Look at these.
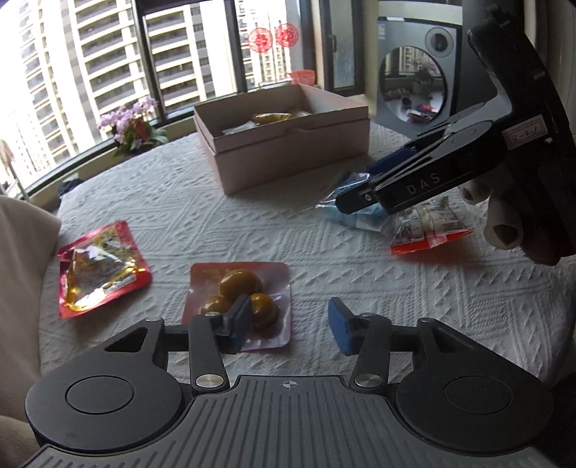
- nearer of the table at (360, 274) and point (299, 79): The table at (360, 274).
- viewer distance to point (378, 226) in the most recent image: 229 mm.
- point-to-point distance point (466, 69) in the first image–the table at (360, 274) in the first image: 1503 mm.
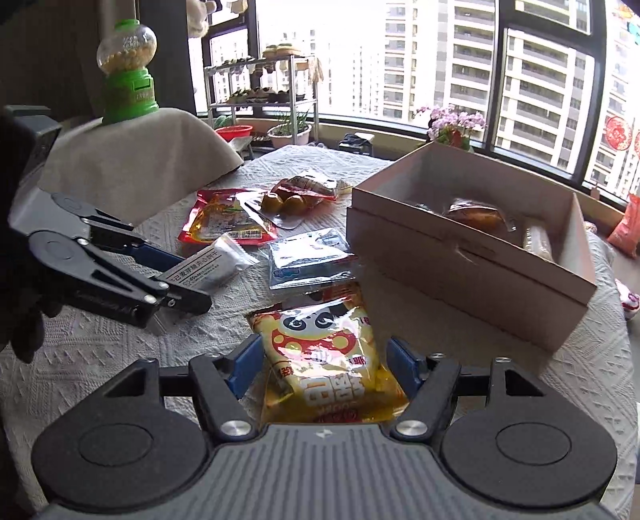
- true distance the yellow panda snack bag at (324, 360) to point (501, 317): 144 mm.
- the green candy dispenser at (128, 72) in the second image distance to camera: 259 mm.
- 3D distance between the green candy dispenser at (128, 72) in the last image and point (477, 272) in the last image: 450 mm.
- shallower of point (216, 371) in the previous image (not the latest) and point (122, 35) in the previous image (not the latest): Point (216, 371) in the previous image (not the latest).
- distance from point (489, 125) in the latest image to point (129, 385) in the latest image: 2145 mm.
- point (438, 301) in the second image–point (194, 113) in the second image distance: 1022 mm.
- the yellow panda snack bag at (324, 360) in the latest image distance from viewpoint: 142 mm.
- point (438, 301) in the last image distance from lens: 224 mm.
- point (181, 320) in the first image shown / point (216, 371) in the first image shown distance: 134 mm.
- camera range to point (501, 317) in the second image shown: 196 mm.
